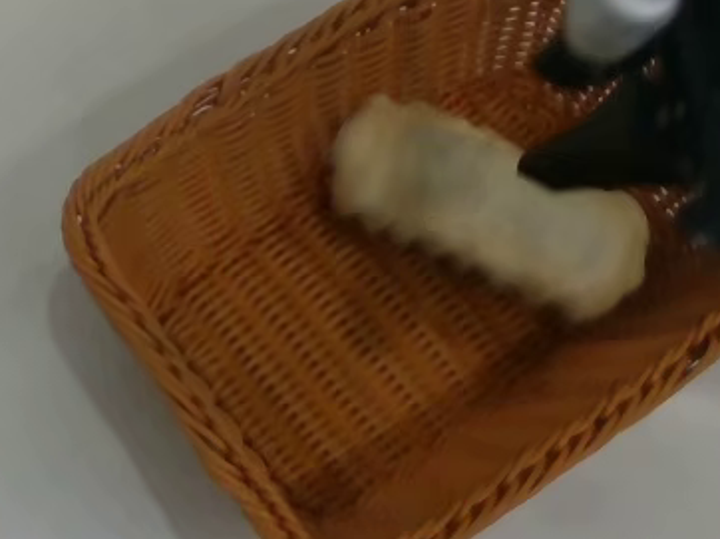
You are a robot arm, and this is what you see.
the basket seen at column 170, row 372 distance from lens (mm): 430
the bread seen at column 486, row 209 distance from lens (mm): 511
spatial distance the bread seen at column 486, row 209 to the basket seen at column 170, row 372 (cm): 16.7
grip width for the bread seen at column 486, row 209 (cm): 5.5
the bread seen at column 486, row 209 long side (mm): 143
